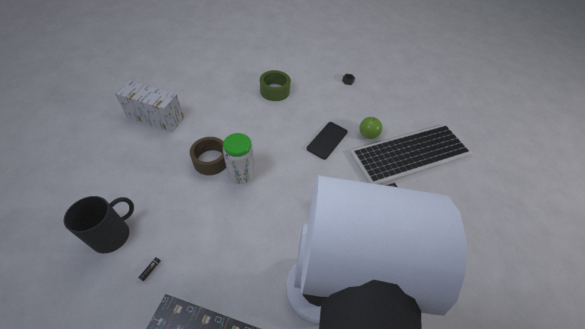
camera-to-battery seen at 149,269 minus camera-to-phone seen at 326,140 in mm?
-253mm

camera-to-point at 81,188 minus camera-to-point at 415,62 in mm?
-423mm

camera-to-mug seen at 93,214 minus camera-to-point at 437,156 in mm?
-206mm

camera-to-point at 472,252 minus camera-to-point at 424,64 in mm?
-460mm

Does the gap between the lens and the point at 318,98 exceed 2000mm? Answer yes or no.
no

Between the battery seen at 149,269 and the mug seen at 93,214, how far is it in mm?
176mm

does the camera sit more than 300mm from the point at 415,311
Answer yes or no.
no

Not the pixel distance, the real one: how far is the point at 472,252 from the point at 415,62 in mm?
781mm

